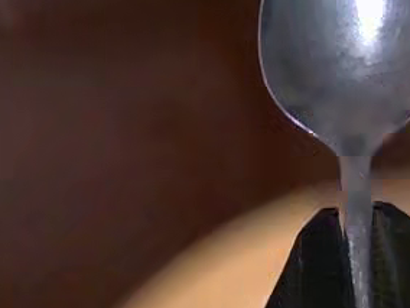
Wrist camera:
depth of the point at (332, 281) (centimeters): 7.8
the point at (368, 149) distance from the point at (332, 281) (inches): 1.8
